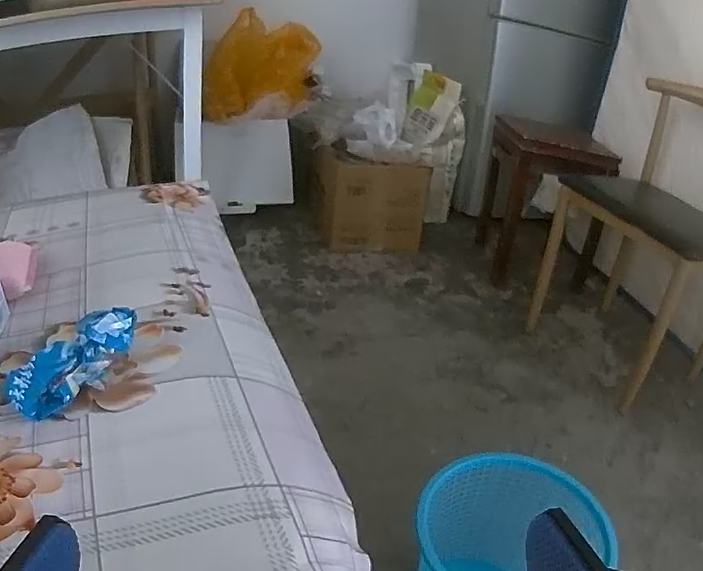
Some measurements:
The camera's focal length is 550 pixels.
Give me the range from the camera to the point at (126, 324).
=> 33.3 centimeters
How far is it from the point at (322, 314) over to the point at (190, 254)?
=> 83.9 centimeters
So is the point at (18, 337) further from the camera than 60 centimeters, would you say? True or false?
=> False
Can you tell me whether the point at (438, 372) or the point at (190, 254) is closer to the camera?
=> The point at (190, 254)
